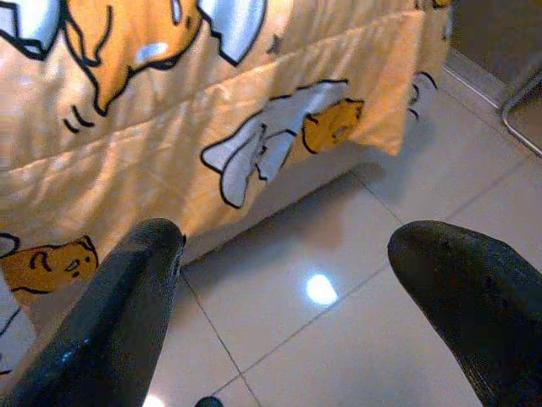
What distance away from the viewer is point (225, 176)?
481 mm

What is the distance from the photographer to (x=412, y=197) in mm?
948

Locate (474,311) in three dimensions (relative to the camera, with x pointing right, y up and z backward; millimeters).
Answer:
(43, -23, -72)

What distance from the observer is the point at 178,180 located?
0.45m

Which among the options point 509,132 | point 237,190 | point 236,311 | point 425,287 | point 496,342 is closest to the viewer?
point 496,342

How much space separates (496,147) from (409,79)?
0.68 meters

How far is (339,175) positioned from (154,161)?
1.985 ft

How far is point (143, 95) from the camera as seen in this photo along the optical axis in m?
0.35

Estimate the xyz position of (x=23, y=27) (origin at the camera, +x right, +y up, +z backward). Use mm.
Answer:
(-214, 149, -299)

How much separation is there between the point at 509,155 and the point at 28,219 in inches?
48.00

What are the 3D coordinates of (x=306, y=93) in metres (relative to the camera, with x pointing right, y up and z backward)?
(0.053, 0.156, -0.506)

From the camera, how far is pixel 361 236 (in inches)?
34.53

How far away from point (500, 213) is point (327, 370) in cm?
64.6

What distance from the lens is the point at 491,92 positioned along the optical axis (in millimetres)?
1155

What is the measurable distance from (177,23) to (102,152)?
0.15 metres

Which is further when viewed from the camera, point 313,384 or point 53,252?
point 313,384

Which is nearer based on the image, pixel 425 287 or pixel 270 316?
pixel 425 287

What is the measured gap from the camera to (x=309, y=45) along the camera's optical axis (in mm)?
449

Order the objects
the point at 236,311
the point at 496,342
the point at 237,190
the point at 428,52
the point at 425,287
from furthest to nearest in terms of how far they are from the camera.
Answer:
the point at 236,311 → the point at 428,52 → the point at 237,190 → the point at 425,287 → the point at 496,342

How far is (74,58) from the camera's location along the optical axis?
1.039ft

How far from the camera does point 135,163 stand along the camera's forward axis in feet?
1.28
